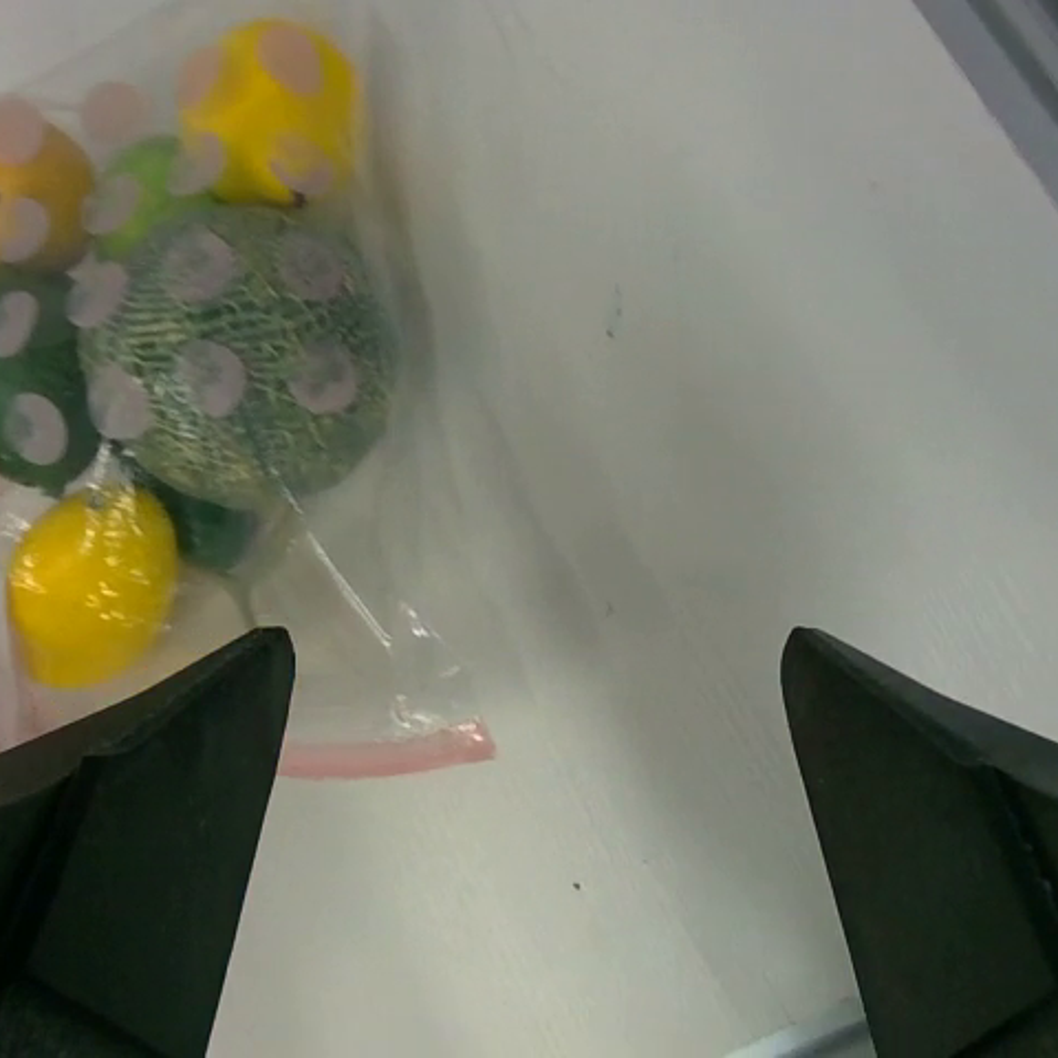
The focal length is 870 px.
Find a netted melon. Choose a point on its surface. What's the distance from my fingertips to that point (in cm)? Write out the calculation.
Where the fingertips would meet: at (534, 651), depth ≈ 14.9 cm
Netted melon: at (234, 342), depth ≈ 29.5 cm
Ahead = object depth - fingertip depth = 29.5 - 14.9 = 14.6 cm
Right of the fingertips ≈ -10.4 cm
Down from the fingertips ≈ -8.7 cm
Straight-line distance = √(ahead² + right² + down²) = √(14.6² + (-10.4)² + (-8.7)²) = 19.9 cm
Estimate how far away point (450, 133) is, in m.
0.401
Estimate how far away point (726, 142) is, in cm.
37.3
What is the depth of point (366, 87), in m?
0.411
